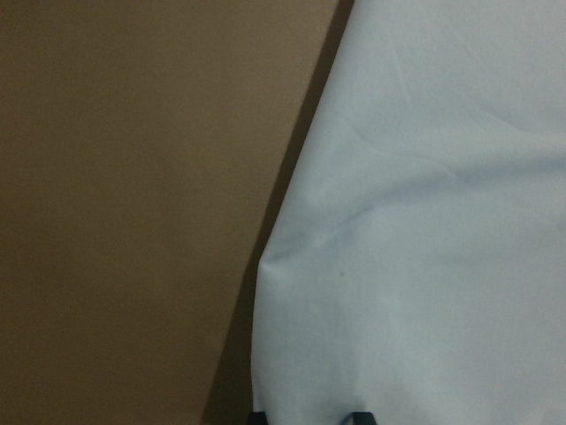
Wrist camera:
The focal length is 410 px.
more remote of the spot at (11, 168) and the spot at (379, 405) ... the spot at (379, 405)
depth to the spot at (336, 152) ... 18 centimeters
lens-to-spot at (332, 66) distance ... 19 centimeters
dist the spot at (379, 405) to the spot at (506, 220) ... 12 centimeters
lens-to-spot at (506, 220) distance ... 22 centimeters
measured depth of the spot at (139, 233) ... 15 centimeters
